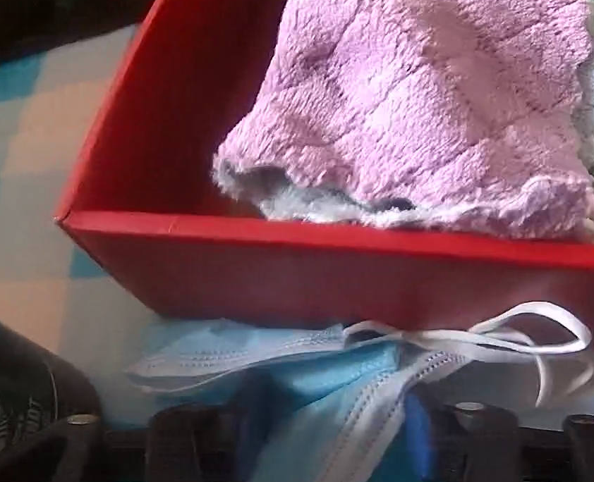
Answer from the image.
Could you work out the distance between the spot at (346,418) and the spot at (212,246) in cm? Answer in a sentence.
From the spot at (346,418) to the spot at (212,246) it is 5.8cm.
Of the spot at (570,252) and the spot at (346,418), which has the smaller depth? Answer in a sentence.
In the depth comparison of the spot at (570,252) and the spot at (346,418), the closer one is the spot at (570,252).
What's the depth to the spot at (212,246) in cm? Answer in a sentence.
The spot at (212,246) lies at roughly 12.4cm from the camera.
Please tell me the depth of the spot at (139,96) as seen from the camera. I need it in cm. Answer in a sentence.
The range from the camera to the spot at (139,96) is 15.8cm.
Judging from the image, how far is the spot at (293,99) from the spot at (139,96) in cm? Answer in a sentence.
The spot at (139,96) lies at a distance from the spot at (293,99) of about 5.3cm.
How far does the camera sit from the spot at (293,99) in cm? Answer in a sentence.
By my estimate, the spot at (293,99) is 13.9cm from the camera.
